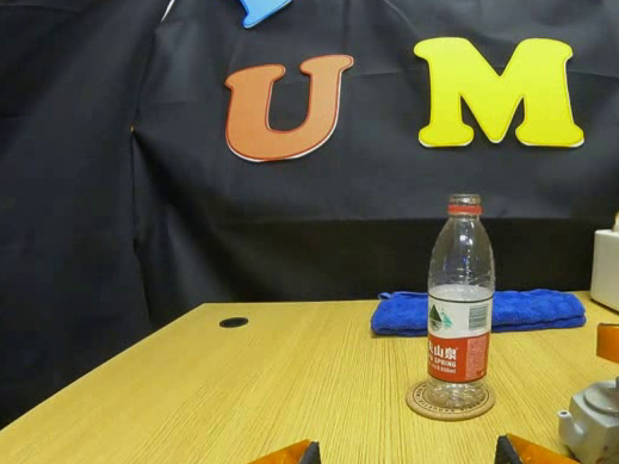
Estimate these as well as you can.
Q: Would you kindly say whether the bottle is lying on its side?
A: No, it's upright.
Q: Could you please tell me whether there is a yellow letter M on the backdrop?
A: Yes, there is.
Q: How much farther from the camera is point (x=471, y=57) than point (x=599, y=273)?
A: approximately 13.7 centimetres
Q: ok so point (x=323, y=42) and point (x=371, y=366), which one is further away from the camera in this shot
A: point (x=323, y=42)
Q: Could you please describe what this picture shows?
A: A clear plastic bottle with a red and white label stands on a round coaster on a light wood-grain table, with a folded blue cloth behind it and colourful letters on a black fabric backdrop.
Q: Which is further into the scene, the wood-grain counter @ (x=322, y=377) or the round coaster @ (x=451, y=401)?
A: the wood-grain counter
